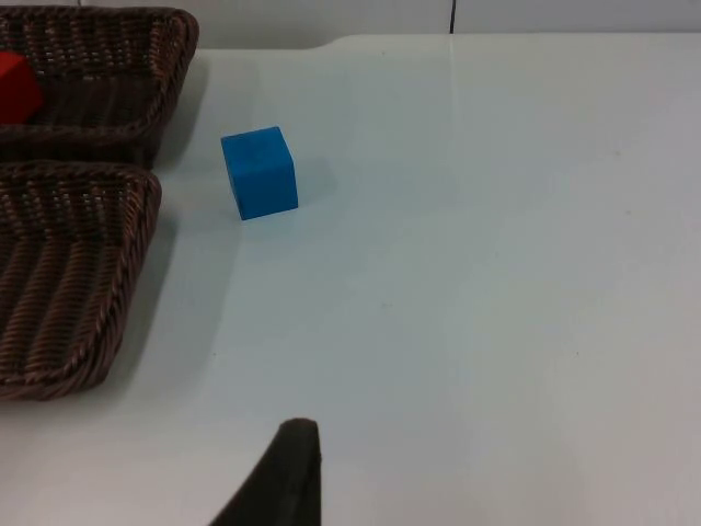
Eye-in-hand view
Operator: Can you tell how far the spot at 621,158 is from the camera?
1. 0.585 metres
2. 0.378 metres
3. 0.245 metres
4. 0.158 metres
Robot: 1
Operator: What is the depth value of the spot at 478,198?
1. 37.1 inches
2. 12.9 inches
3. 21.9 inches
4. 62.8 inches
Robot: 3
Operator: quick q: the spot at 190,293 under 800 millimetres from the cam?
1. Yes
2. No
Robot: 1
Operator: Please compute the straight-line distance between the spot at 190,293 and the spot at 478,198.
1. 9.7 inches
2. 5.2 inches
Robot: 1
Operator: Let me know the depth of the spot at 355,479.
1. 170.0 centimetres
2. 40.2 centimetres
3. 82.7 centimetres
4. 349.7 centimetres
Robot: 2
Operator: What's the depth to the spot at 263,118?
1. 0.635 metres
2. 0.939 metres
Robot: 1
